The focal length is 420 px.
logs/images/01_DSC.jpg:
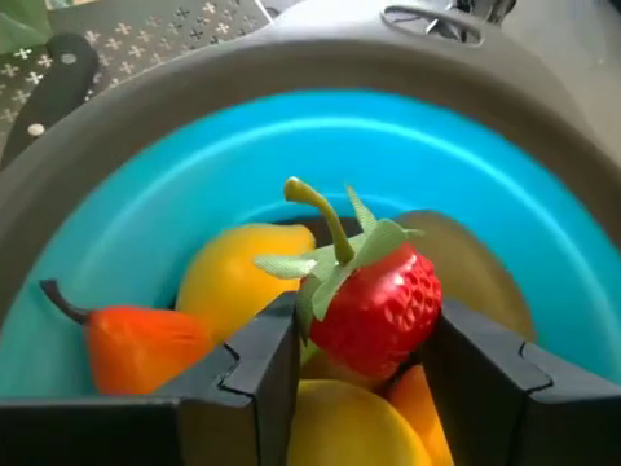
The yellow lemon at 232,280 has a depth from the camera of 133 millimetres.
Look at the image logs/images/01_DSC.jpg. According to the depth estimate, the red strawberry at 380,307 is 82 millimetres from the camera.
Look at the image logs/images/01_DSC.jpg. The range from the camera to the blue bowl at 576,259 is 136 millimetres.
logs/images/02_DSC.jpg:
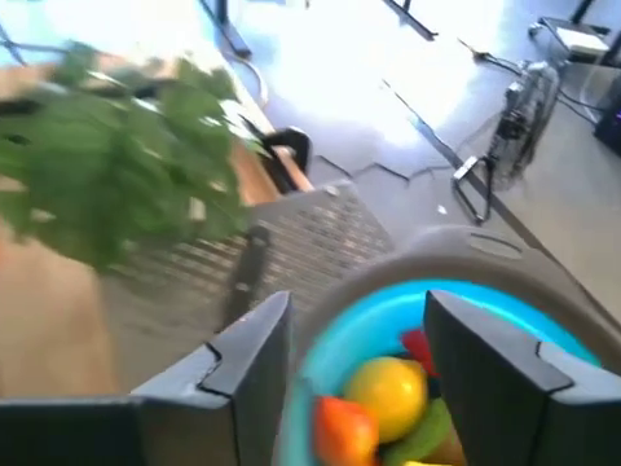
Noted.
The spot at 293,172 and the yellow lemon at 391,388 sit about 376 millimetres from each other.
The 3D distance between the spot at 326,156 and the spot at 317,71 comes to 692 millimetres.
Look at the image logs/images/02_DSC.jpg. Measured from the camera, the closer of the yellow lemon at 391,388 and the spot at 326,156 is the yellow lemon at 391,388.
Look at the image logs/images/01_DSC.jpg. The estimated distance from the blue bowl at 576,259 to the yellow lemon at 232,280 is 114 millimetres.
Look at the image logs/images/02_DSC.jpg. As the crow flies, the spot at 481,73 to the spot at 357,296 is 2752 millimetres.
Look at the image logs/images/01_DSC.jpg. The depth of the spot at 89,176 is 108 millimetres.
